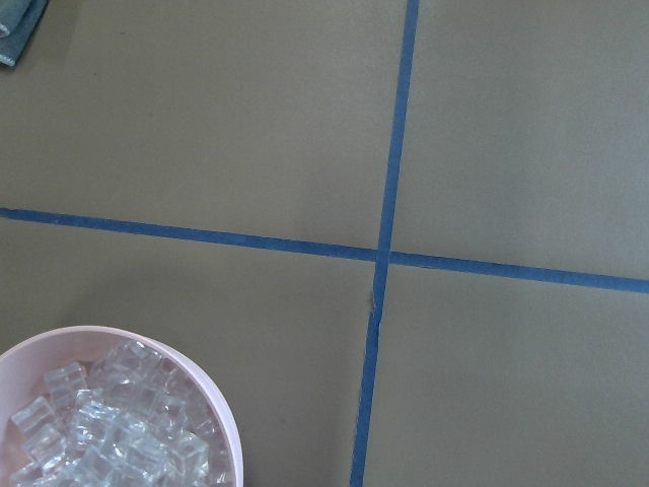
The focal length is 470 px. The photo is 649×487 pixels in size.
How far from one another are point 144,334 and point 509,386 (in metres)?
0.297

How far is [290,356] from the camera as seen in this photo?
1.244 feet

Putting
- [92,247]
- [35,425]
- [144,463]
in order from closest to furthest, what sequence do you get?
[144,463] < [35,425] < [92,247]

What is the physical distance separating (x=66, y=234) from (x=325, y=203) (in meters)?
0.232

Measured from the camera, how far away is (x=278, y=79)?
0.413 meters

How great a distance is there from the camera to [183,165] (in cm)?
41.2

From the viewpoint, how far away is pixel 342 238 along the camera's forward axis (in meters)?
0.388

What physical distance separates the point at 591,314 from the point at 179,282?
1.085 ft

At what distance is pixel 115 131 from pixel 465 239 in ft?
1.057

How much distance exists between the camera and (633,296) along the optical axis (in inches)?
14.07

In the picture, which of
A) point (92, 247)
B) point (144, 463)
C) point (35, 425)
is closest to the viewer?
point (144, 463)

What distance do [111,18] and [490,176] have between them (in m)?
0.375

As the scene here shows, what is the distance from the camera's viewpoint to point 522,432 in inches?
13.90

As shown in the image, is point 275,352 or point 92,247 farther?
point 92,247

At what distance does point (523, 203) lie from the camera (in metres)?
0.376

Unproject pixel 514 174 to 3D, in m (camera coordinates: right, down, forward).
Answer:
(0.153, -0.055, 0.380)

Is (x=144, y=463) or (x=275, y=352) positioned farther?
(x=275, y=352)

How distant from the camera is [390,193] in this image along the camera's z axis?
15.30 inches

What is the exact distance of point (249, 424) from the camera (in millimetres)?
375

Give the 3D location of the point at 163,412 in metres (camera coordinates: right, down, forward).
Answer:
(-0.113, 0.119, 0.327)

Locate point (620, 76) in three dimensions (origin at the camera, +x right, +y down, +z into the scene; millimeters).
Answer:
(240, -135, 381)

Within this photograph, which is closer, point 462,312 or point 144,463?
point 144,463
